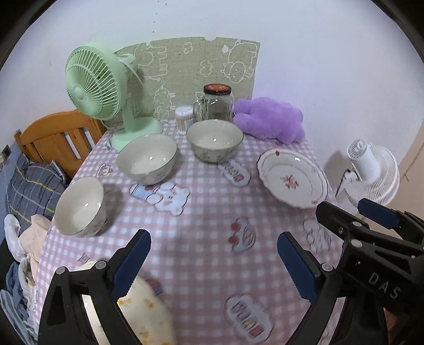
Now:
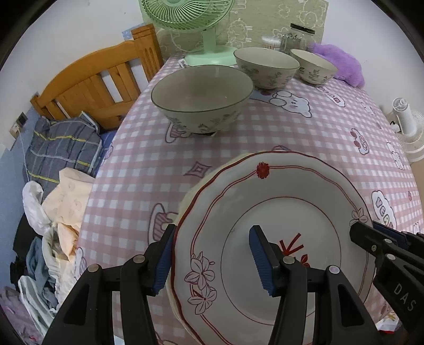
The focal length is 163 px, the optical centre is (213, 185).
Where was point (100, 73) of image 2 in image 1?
[63, 133]
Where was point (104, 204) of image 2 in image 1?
[46, 264]
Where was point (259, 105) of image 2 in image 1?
[135, 205]
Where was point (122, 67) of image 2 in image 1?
[76, 132]
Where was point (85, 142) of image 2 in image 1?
[53, 191]
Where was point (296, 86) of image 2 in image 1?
[189, 170]
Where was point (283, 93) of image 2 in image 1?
[166, 184]
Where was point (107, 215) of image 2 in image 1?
[47, 271]
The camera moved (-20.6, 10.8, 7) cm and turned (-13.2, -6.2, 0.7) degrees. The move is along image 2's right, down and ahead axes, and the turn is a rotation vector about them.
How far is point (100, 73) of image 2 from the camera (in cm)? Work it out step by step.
In image 1: (63, 133)
Lens distortion: too large to triangulate
Depth ≈ 44.5 cm
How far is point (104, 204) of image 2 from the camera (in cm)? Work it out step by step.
In image 1: (46, 264)
Lens distortion: too large to triangulate
Depth ≈ 18.7 cm
